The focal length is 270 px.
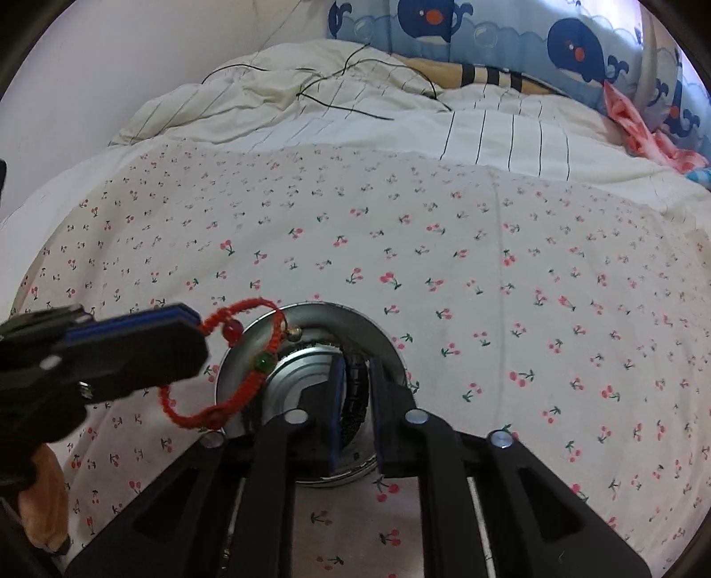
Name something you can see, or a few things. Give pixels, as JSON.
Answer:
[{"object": "black bracelet", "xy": [356, 400]}]

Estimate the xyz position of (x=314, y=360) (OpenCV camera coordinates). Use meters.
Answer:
(-0.025, 0.037, 0.158)

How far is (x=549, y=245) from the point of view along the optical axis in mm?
219

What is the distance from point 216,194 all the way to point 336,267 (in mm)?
237

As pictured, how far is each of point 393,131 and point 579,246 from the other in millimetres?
338

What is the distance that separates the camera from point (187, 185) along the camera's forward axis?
14.96 inches

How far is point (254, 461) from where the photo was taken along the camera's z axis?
0.190 feet

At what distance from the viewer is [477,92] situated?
0.508 meters

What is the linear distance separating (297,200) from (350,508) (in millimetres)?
291

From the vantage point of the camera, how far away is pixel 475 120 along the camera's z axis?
37.6 cm

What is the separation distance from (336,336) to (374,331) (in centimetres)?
2.7

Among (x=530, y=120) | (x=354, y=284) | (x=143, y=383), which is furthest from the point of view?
(x=530, y=120)

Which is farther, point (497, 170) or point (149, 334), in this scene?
point (497, 170)

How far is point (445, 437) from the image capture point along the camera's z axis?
0.067m

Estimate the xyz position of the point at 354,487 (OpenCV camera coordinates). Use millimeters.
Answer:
(-2, 106, 126)

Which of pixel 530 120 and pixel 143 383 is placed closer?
pixel 143 383

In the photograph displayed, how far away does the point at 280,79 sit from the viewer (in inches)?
20.11

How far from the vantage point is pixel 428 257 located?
0.228m
